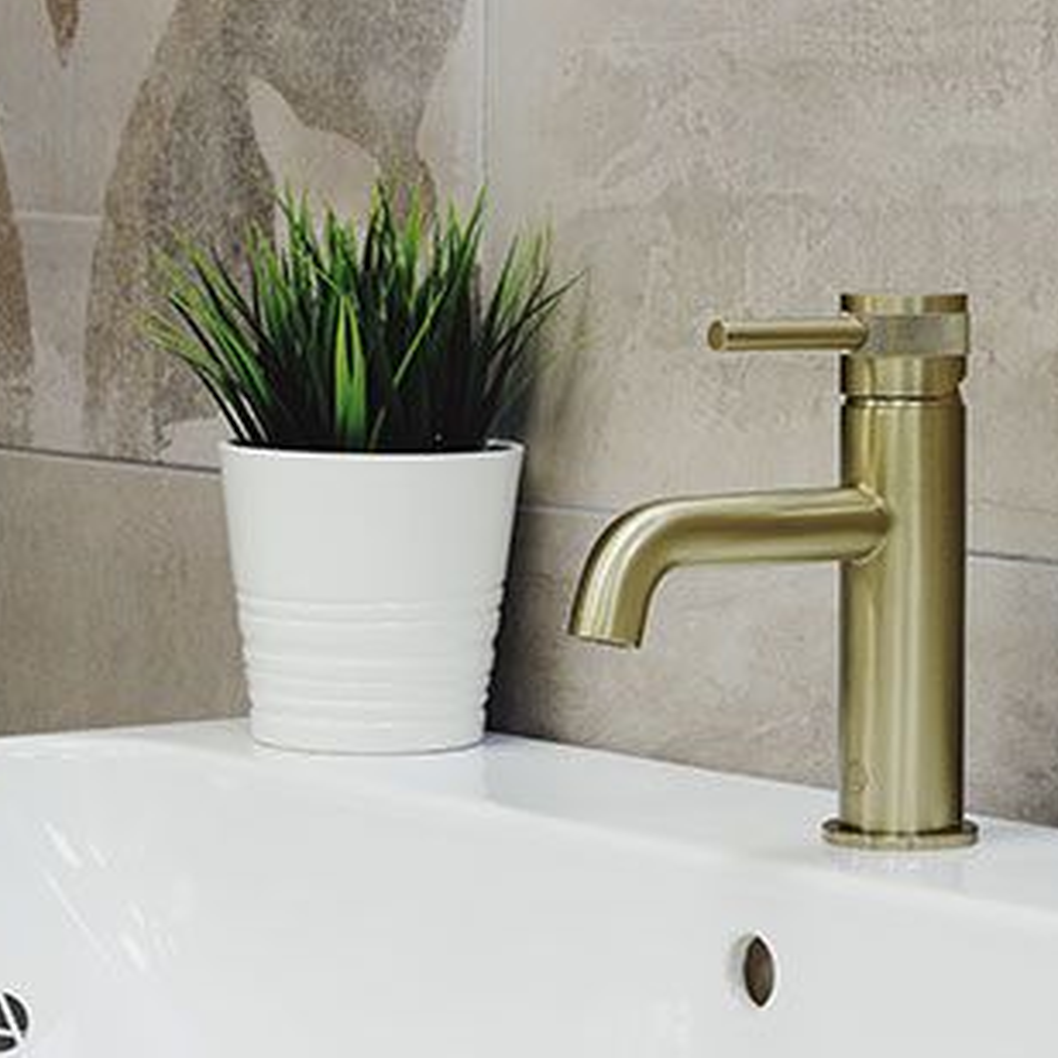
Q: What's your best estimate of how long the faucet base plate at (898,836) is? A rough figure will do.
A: 6 centimetres.
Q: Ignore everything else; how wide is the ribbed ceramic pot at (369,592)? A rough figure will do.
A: 10 centimetres.
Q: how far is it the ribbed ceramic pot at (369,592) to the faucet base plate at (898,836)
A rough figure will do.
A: 29 centimetres.
